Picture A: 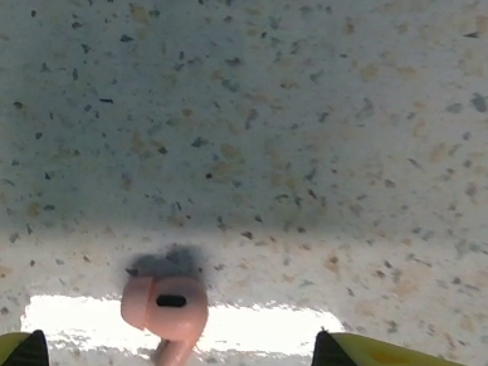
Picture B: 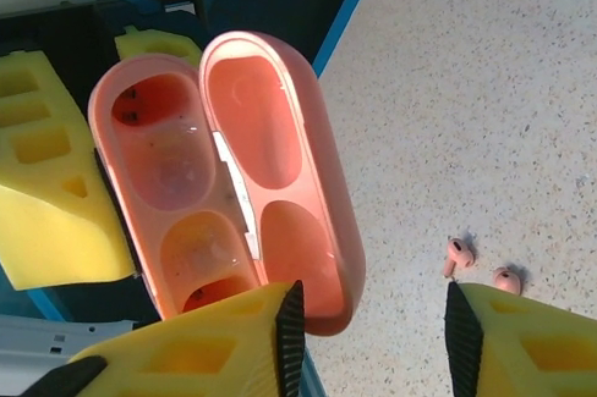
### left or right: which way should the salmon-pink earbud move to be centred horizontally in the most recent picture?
Left.

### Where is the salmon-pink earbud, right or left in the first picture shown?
Left.

